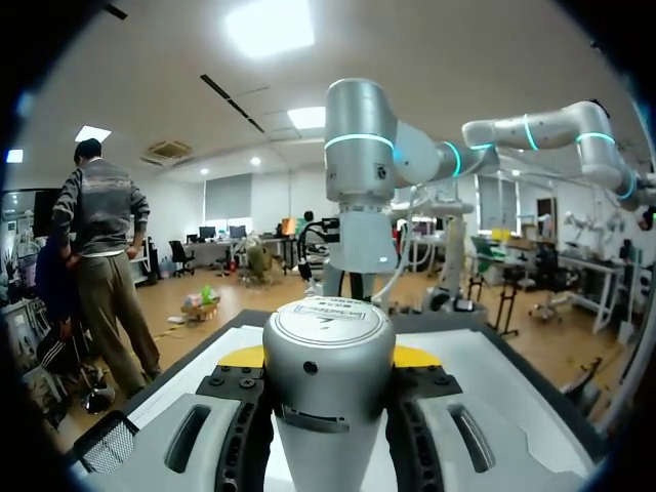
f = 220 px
Question: Given 0.33 ft, is the probe at x=329, y=400 nearer the camera than that? True or false?
Answer: True.

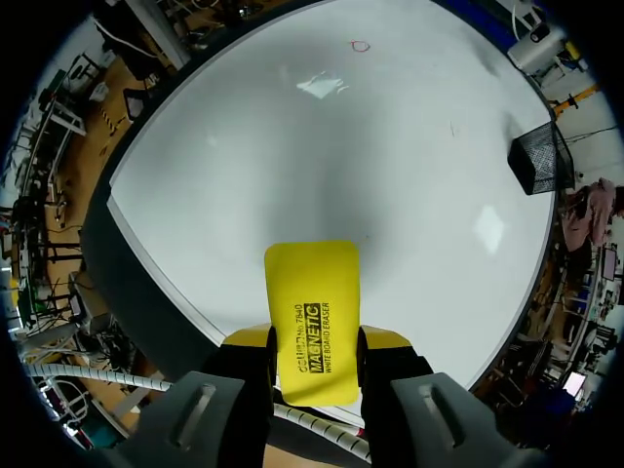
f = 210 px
Question: Given 0.13 ft, is the surface at x=356, y=332 nearer the camera than that? True or false?
Answer: False.

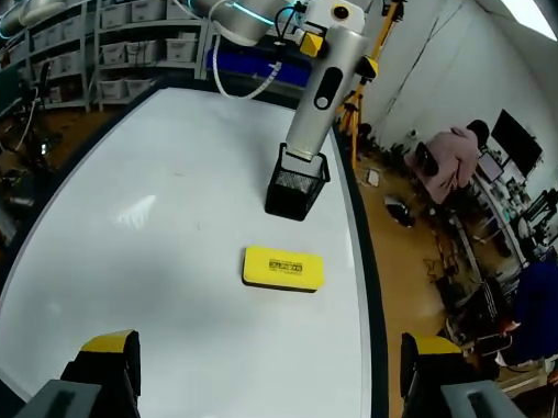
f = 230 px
Question: Given 0.6 ft, is the yellow rectangular eraser at x=285, y=269 nearer the camera than that? True or false?
Answer: False.

